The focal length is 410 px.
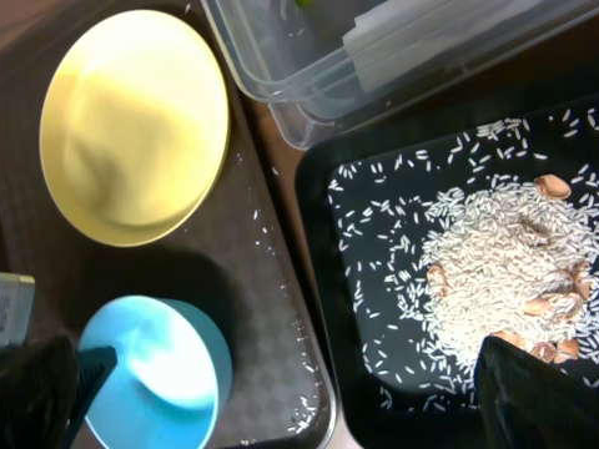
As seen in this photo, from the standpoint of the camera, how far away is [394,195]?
0.263m

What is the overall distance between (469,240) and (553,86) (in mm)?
94

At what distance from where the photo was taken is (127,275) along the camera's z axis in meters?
0.329

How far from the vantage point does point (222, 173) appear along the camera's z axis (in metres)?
0.301

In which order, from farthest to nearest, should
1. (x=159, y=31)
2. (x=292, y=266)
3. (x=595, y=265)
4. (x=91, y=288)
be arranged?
(x=91, y=288) → (x=159, y=31) → (x=292, y=266) → (x=595, y=265)

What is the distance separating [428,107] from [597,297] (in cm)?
14.0

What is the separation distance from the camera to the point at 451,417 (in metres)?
0.251

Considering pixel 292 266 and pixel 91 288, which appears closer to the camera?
pixel 292 266

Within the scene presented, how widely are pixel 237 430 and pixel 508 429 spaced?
25.6 cm

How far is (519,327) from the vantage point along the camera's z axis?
0.784 ft

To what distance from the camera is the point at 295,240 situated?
28.5 centimetres

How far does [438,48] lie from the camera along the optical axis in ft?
0.742

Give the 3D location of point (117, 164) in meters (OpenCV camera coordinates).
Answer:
(-0.152, -0.051, 0.328)

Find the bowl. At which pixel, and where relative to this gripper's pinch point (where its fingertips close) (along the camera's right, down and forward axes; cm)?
(156,373), offset (-10.6, 8.3, 21.8)

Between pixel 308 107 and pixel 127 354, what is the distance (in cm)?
23.4

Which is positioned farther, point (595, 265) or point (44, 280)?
point (44, 280)

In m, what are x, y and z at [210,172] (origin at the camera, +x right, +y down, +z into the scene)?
(-0.067, -0.039, 0.299)

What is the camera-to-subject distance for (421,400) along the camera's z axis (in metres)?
0.258
